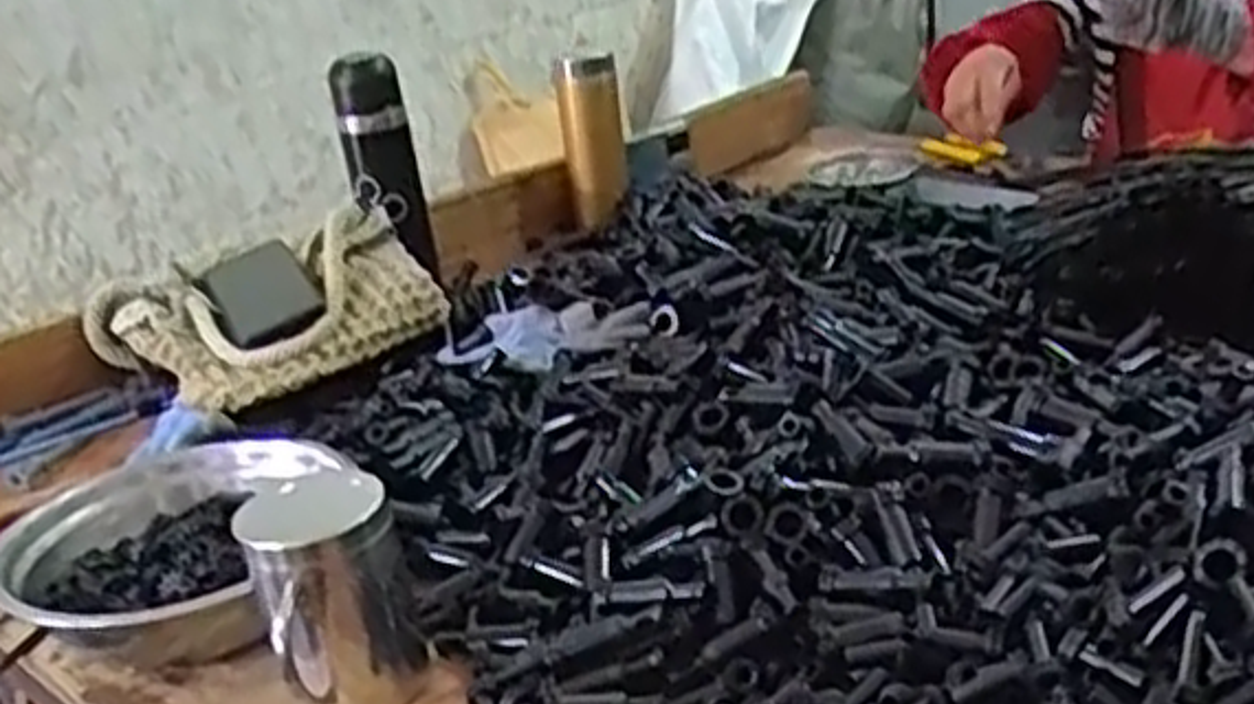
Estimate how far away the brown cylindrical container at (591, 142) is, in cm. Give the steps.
Edges: (581, 54), (606, 223)
Real size ≈ 18.0 cm
Size in the image = √((606 − 581)² + (223 − 54)²) = 171 px
Focal length ≈ 1340 px
Distance from the camera = focal length × real size / size in the image = 1340 × 18.0 / 171 = 141.1 cm
